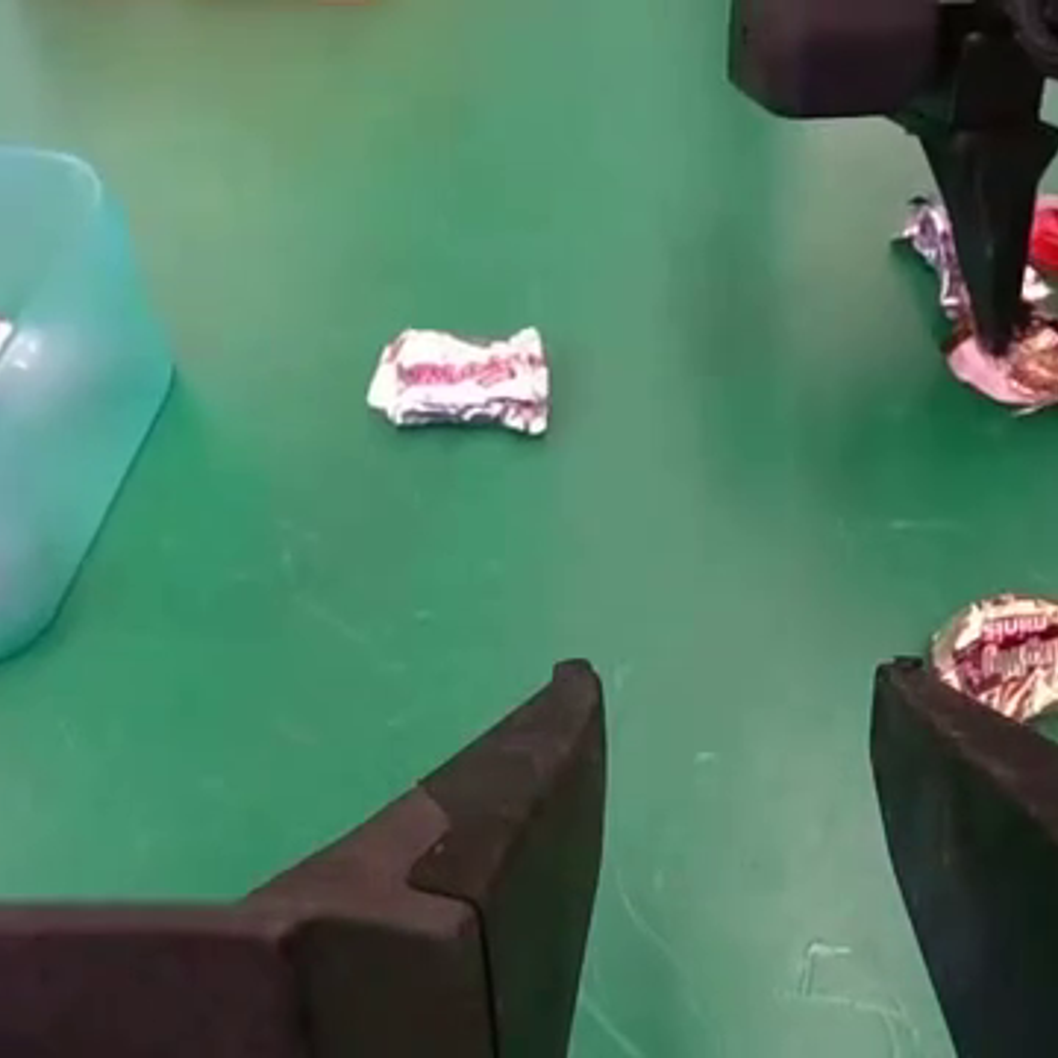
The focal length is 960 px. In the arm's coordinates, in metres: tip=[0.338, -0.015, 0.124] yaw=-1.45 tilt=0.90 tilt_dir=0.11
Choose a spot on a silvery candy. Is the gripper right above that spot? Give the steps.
Silvery candy: at (462, 377)
Spot straight below the gripper: (691, 911)
Gap right in the picture ~ -0.066 m
Gap up in the picture ~ 0.148 m
Picture right, in the arm's axes = (cos(yaw), sin(yaw)) = (cos(-1.45), sin(-1.45)) = (0.121, -0.993)
Picture up, in the arm's axes = (-sin(yaw), cos(yaw)) = (0.993, 0.121)
Move = gap right * picture right + gap up * picture up = -0.066 * (0.121, -0.993) + 0.148 * (0.993, 0.121) = (0.139, 0.083) m
Target = tip + move = (0.338, -0.015) + (0.139, 0.083) = (0.477, 0.068) m
Distance to move = sqrt(0.139**2 + 0.083**2) = 0.162 m
Lined up (within 0.02 m)? 0.162 >= 0.02, so no
